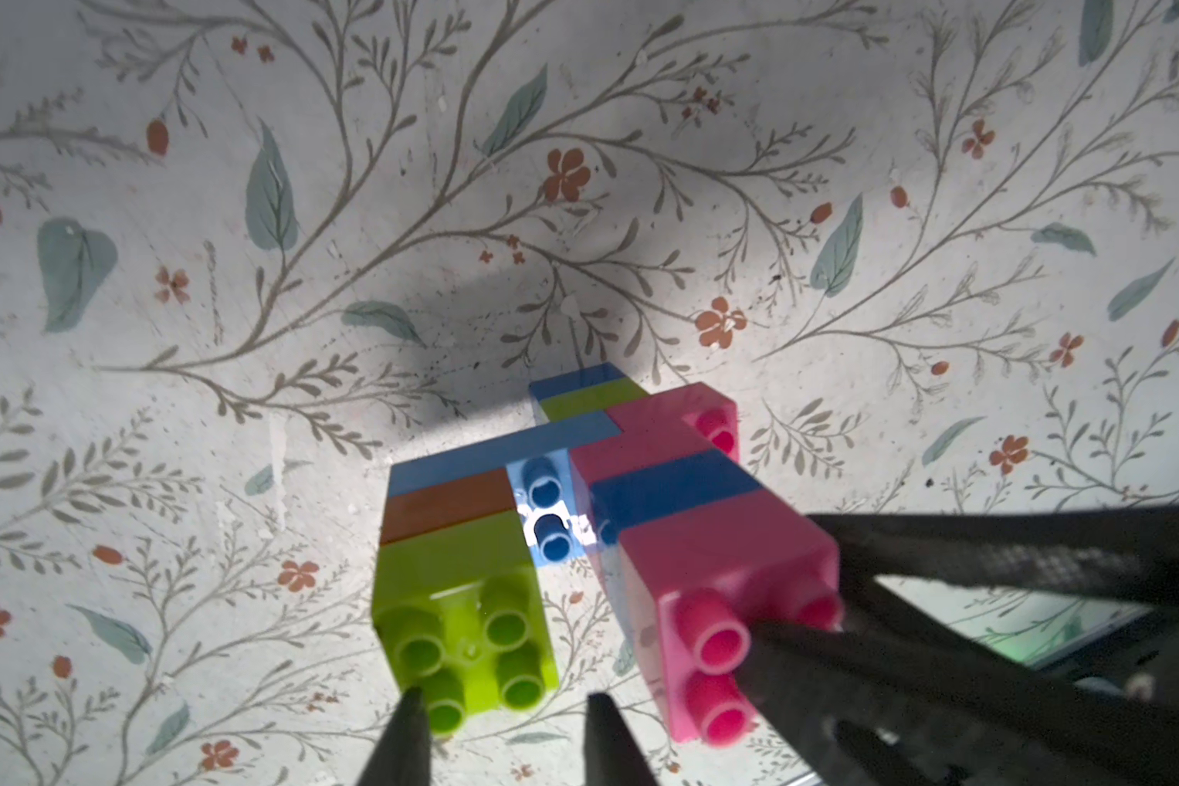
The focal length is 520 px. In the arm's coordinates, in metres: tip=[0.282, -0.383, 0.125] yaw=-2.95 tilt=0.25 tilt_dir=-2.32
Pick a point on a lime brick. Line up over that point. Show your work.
Lime brick: at (457, 597)
Spot straight below the gripper: (515, 689)
Offset right in the picture ≈ -0.011 m
Offset up in the picture ≈ 0.019 m
Picture right, in the arm's axes = (cos(yaw), sin(yaw)) = (cos(-2.95), sin(-2.95)) = (-0.982, -0.190)
Picture up, in the arm's axes = (-sin(yaw), cos(yaw)) = (0.190, -0.982)
Move = offset right × picture right + offset up × picture up = -0.011 × (-0.982, -0.190) + 0.019 × (0.190, -0.982) = (0.014, -0.017) m
Goal = tip + move = (0.282, -0.383) + (0.014, -0.017) = (0.296, -0.400) m
Length of the move = √(0.014² + (-0.017)²) = 0.022 m
Lined up already (within 0.02 m)? 0.022 ≥ 0.02, so no
